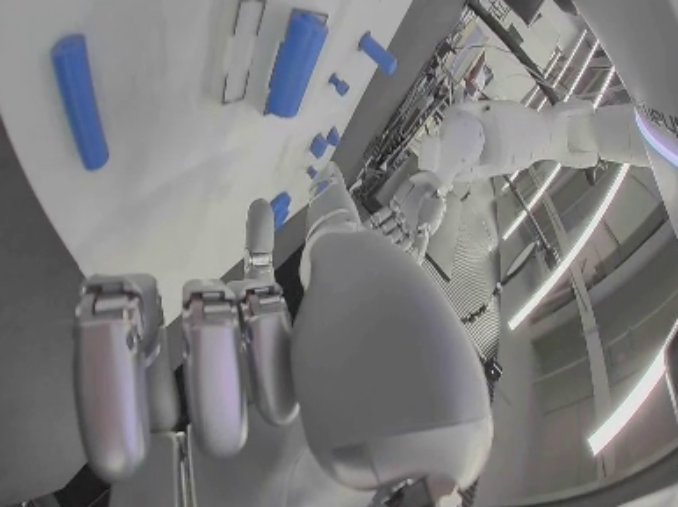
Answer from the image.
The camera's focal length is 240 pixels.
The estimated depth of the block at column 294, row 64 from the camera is 13.5 cm.
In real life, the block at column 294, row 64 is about 6.3 cm long.
